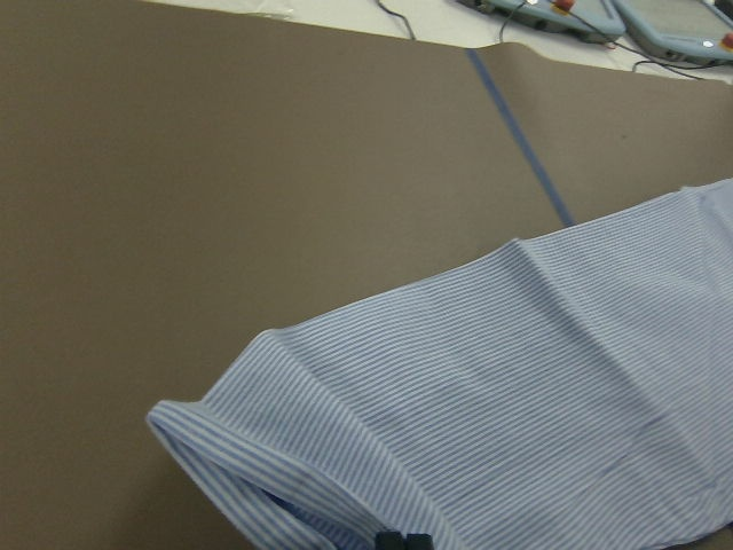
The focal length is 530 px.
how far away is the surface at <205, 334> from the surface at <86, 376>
5.2 centimeters
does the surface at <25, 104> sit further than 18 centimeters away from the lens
yep
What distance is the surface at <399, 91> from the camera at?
42.8 centimeters
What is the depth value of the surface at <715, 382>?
31.8 centimeters
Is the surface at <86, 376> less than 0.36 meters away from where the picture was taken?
yep
